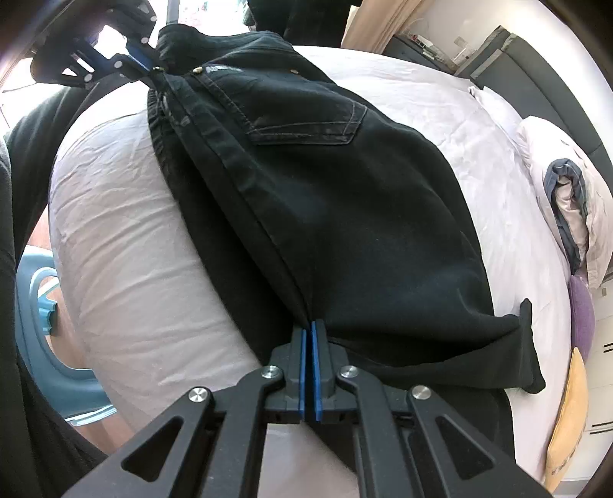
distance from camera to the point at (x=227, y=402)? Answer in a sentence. In this image, the depth of the point at (x=227, y=402) is roughly 6.6 centimeters.
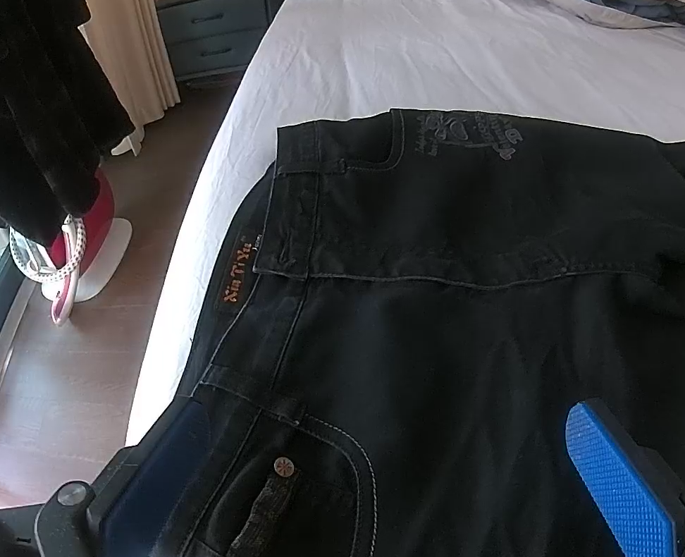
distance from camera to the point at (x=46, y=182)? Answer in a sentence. In this image, the depth of the point at (x=46, y=182) is roughly 73.3 centimeters.
